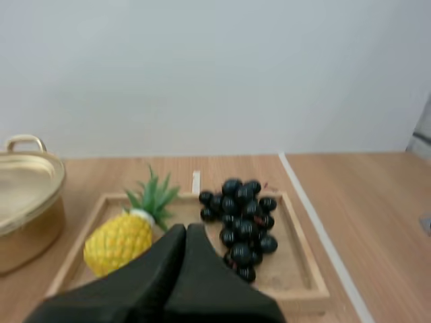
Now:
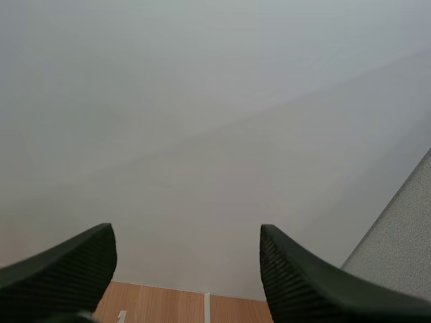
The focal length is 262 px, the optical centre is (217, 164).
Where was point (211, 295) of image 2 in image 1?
[286, 153]
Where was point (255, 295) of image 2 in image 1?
[335, 146]
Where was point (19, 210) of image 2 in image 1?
[70, 82]
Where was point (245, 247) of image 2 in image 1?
[311, 75]
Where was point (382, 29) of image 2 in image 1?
out of view
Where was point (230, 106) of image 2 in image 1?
out of view
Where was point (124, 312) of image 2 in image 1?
[198, 172]
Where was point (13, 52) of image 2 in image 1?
out of view
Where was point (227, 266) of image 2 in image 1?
[296, 108]
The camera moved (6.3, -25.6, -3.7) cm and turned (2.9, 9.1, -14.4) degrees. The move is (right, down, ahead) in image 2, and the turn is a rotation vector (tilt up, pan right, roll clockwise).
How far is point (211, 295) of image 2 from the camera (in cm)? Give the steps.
Match in image 1: (286, 153)
Lens distortion: small
With the camera's turn undone = (286, 153) rotated by (-2.9, -9.1, 14.4) degrees = (242, 178)
Disparity in y = 178 - 295 = -117 px
Pixels from centre = 178 - 164 = 14 px
Depth = (focal length * move down - pixels from centre * move ahead) / disparity = (262 * (-25.6) - 14 * (-3.7)) / (-117) = (-6707.2 - (-51.8)) / (-117) = -6655.4 / (-117) = 56.9 cm
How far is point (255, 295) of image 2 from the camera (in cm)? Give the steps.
Match in image 1: (335, 146)
Lens distortion: small
With the camera's turn undone = (335, 146) rotated by (-2.9, -9.1, 14.4) degrees = (287, 183)
Disparity in y = 183 - 295 = -112 px
Pixels from centre = 183 - 164 = 19 px
Depth = (focal length * move down - pixels from centre * move ahead) / disparity = (262 * (-25.6) - 19 * (-3.7)) / (-112) = (-6707.2 - (-70.3)) / (-112) = -6636.9 / (-112) = 59.3 cm
